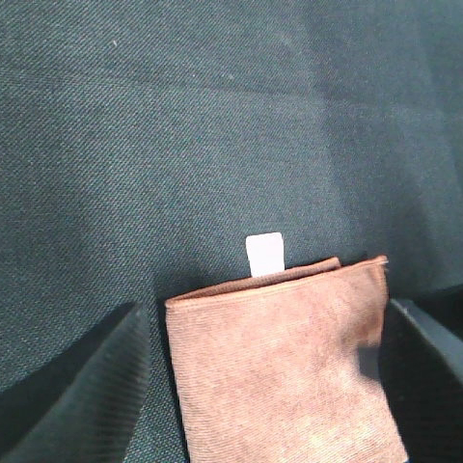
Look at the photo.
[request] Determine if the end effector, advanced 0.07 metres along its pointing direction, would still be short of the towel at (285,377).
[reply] Yes
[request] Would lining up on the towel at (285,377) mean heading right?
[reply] Yes
